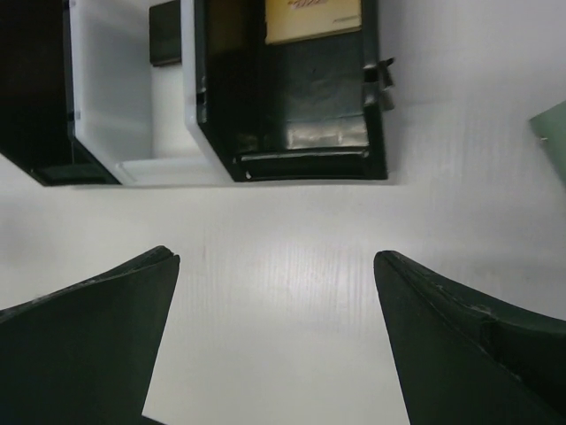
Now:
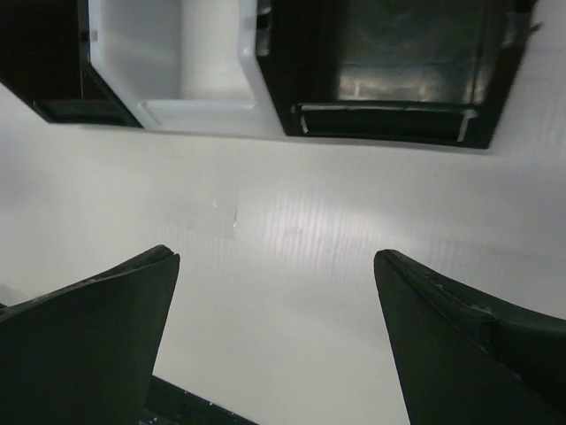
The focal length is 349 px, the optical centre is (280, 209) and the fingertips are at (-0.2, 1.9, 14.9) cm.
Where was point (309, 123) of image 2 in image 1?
[250, 171]
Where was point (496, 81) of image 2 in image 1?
[370, 130]
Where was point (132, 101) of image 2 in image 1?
[111, 163]
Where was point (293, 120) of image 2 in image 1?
[236, 169]
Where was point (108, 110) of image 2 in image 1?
[92, 172]
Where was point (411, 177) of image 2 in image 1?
[341, 208]
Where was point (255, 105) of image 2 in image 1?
[206, 160]
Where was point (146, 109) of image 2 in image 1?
[123, 169]
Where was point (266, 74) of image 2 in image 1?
[208, 136]
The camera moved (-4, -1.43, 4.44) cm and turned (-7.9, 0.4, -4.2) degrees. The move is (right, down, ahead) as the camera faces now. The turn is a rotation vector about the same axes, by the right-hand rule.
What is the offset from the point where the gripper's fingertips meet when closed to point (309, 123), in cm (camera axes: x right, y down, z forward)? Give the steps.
Same point in image 1: (250, 171)
Lens distortion: small
Corrected for the turn = (250, 171) rotated by (7.9, -0.4, 4.2) degrees = (251, 119)
Shift in x = 251 - 309 = -58 px
Pixels from centre = 251 - 280 = -29 px
Depth = (focal length · move right - pixels from centre · move ahead) / shift = (349 · (-4) - (-29) · 4.44) / (-58) = (-1396 - (-128.76)) / (-58) = -1267.24 / (-58) = 21.8 cm
Right of the camera = (x - centre x) · depth / focal length = (309 - 280) · 21.8 / 349 = 1.8 cm
Down from the camera = (y - centre y) · depth / focal length = (123 - 209) · 21.8 / 349 = -5.4 cm
Offset = (right, down, depth) - fingertips = (1.8, -5.4, 21.8) - (-0.2, 1.9, 14.9) = (2.0, -7.3, 6.9) cm
Would closing now pinch that exact spot? no
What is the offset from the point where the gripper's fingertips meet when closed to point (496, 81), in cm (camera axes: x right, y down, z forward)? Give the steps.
Same point in image 1: (370, 130)
Lens distortion: small
Corrected for the turn = (370, 130) rotated by (7.9, -0.4, 4.2) degrees = (379, 85)
Shift in x = 379 - 496 = -117 px
Pixels from centre = 379 - 280 = 99 px
Depth = (focal length · move right - pixels from centre · move ahead) / shift = (349 · (-4) - 99 · 4.44) / (-117) = (-1396 - 439.56) / (-117) = -1835.56 / (-117) = 15.7 cm
Right of the camera ≈ 9.9 cm
Down from the camera ≈ -5.8 cm
Offset = (right, down, depth) - fingertips = (9.9, -5.8, 15.7) - (-0.2, 1.9, 14.9) = (10.1, -7.7, 0.8) cm
Would closing now pinch that exact spot? no
